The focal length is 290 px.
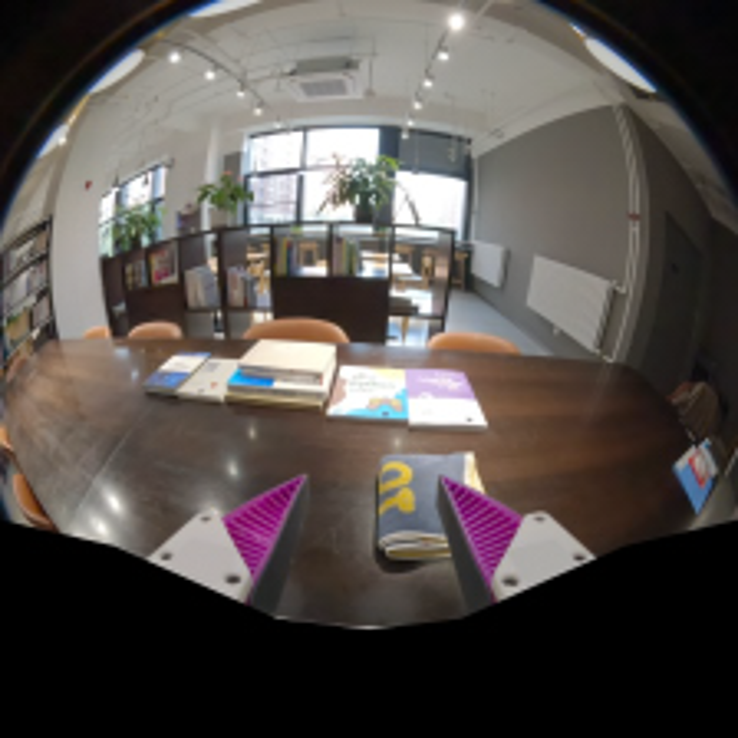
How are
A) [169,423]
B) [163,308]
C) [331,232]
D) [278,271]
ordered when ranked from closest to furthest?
[169,423], [331,232], [278,271], [163,308]

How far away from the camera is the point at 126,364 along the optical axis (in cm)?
81.4

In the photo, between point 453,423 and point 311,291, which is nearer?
point 453,423

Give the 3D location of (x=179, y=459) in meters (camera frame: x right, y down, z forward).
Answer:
(-0.397, 0.191, 0.482)

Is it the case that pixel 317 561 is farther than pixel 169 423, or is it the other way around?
pixel 169 423

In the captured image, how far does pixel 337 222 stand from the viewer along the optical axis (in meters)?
1.604

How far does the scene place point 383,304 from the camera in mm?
1738

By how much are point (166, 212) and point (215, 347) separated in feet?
21.214

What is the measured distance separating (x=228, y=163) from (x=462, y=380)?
6910 mm

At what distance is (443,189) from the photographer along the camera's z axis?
5.070 meters

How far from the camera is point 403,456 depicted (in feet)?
1.566

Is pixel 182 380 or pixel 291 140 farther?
pixel 291 140

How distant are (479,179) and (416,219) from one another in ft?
15.032

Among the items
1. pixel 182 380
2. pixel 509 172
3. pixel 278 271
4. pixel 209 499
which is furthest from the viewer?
pixel 509 172

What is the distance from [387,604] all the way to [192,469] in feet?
1.419

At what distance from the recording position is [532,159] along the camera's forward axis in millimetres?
2667

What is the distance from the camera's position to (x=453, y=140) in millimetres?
4434

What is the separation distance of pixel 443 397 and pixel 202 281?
6.235 ft

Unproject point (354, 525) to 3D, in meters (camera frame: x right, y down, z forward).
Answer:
(-0.024, 0.250, 0.410)

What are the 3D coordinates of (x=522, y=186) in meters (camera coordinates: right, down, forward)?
(2.235, -2.665, 3.131)

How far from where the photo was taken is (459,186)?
5010mm

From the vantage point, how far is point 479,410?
674mm

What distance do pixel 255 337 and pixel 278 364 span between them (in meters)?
0.459
